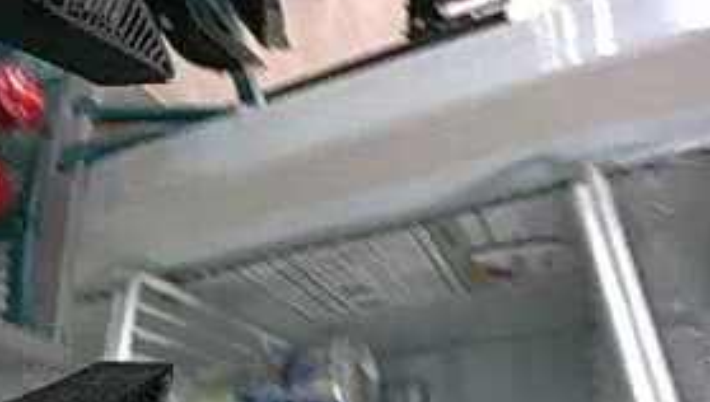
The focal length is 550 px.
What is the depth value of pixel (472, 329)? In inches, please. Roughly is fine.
21 in
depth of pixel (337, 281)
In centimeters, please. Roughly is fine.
42 cm
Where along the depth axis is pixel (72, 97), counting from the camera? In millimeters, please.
326 mm
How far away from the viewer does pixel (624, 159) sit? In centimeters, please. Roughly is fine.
29 cm
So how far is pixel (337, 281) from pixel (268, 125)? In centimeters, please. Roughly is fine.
16 cm
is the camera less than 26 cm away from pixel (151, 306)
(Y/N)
N
